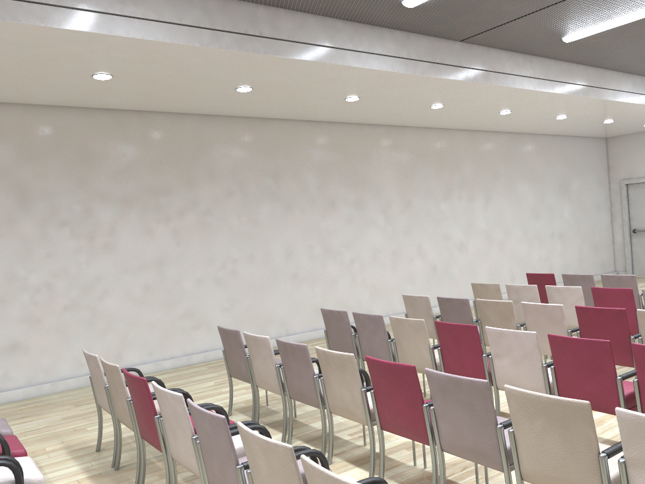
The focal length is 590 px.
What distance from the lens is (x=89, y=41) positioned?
5.02m

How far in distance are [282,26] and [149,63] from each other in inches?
54.3

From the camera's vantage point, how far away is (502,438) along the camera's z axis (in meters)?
3.06

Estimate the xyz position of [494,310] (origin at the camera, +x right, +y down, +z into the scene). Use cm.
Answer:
(175, 69, 599)

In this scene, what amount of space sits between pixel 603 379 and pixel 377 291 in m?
6.42

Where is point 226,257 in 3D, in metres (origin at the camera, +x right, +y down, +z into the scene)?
(-1.40, 0.22, 8.52)

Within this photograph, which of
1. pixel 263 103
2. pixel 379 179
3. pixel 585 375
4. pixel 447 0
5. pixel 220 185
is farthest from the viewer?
pixel 379 179

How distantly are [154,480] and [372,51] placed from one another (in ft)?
16.0

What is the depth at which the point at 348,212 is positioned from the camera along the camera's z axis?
987 centimetres

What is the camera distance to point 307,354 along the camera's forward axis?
4.38m

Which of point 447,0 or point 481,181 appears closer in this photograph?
point 447,0

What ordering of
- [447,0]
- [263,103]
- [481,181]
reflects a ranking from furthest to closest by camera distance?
[481,181], [263,103], [447,0]

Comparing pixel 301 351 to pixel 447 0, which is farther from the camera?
pixel 447 0

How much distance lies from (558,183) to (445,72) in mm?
7350

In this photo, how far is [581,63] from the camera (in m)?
9.10

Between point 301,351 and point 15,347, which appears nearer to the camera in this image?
point 301,351

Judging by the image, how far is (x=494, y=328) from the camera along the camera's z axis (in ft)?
14.6

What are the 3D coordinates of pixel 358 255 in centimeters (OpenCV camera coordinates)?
(62, 24, 998)

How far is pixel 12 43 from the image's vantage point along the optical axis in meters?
4.94

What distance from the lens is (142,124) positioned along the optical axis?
7.84m

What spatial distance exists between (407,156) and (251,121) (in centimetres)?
325

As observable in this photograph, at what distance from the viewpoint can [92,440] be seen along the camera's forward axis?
17.2 ft

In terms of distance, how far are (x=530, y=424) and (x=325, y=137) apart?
7.33 m
